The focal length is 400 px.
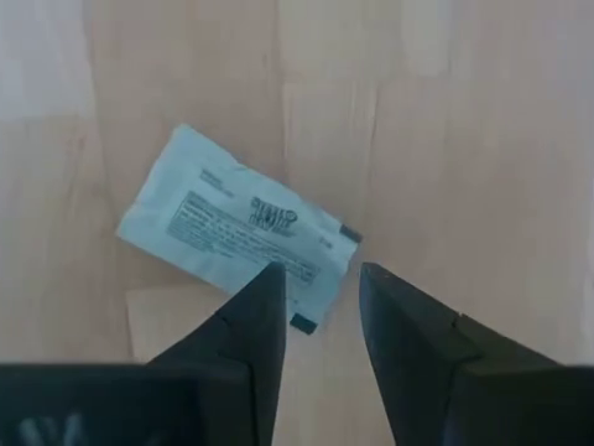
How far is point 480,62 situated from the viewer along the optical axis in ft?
0.369

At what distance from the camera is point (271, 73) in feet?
0.342

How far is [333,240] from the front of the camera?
0.115m

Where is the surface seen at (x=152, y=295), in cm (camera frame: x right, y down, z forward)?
(-4.0, 2.0, 11.0)

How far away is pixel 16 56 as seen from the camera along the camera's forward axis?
9.4cm

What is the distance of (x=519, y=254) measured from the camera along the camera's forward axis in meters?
0.125

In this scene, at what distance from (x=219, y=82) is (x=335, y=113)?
32mm

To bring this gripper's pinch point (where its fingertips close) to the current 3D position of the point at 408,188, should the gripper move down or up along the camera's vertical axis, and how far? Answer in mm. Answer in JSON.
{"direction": "up", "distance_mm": 28}

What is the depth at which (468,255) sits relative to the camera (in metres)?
0.122

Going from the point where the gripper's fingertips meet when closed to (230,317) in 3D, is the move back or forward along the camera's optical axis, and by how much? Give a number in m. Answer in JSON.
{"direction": "back", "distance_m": 0.038}

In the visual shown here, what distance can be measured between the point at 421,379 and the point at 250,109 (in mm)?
74

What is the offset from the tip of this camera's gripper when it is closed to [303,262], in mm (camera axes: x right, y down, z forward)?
(-4, -7, 5)

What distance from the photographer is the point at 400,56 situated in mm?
109

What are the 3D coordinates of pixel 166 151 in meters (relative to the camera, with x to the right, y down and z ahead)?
(-0.034, -0.019, 0.103)

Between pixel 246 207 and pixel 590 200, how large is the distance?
10.4 cm

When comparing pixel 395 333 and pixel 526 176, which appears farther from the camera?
pixel 526 176

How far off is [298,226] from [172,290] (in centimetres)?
3.9

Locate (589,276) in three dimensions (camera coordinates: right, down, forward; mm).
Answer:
(92, 17, 130)

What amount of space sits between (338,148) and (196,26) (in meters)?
0.048

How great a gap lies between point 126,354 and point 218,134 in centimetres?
6.7

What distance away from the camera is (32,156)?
99 millimetres

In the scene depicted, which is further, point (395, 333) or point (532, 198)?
point (532, 198)

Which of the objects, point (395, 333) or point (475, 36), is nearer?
point (395, 333)

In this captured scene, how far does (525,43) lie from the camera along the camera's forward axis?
113 millimetres

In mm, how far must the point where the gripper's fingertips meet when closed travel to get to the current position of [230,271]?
25
